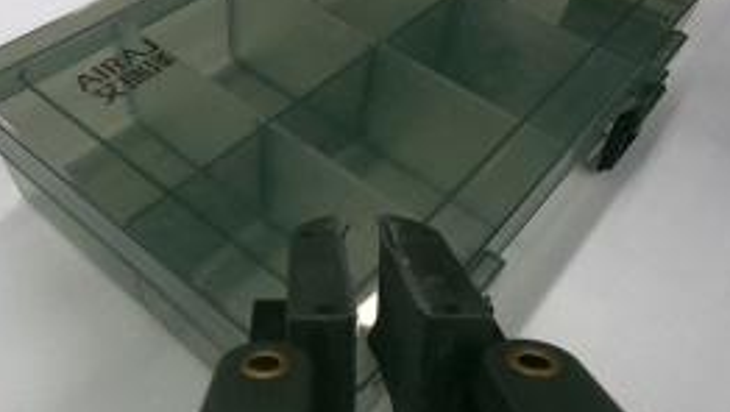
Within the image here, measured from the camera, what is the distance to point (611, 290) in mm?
192

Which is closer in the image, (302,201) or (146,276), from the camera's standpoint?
(146,276)

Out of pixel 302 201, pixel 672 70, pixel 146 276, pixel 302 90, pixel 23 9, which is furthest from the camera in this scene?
pixel 672 70

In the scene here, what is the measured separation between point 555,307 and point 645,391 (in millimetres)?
32

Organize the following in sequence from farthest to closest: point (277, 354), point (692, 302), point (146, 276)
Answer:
point (692, 302)
point (146, 276)
point (277, 354)

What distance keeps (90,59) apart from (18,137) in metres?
0.045

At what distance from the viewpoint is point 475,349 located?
0.241ft

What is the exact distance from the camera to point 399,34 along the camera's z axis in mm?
193

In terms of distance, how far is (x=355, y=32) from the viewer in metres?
0.188

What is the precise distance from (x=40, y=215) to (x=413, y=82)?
121 millimetres

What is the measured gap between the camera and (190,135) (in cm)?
18.8

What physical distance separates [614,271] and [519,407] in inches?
5.91

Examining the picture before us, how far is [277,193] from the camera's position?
0.172m

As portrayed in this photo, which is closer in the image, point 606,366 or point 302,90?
point 606,366

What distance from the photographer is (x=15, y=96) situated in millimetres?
162

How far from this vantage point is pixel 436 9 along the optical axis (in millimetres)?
205

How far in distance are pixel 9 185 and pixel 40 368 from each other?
0.068 m

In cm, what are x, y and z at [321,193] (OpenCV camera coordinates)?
(-1.2, -0.3, 16.1)

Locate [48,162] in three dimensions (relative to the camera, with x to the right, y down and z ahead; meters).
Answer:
(-0.076, -0.010, 0.140)

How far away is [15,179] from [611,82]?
18.5cm

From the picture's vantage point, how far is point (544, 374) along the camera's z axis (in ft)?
0.216

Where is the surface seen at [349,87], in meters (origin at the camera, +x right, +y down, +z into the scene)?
(-0.005, -0.036, 0.184)

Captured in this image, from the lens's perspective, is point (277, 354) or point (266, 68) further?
point (266, 68)
